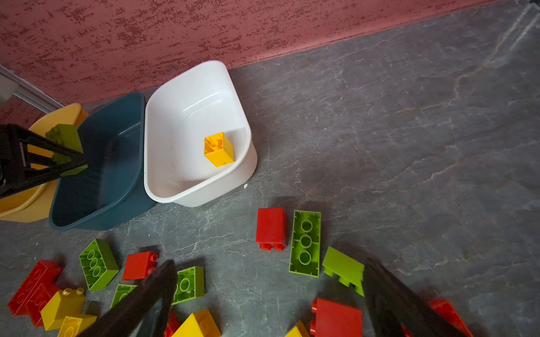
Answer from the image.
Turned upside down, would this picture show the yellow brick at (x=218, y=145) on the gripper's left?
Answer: no
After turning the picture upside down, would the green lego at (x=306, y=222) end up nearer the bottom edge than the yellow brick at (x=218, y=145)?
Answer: no
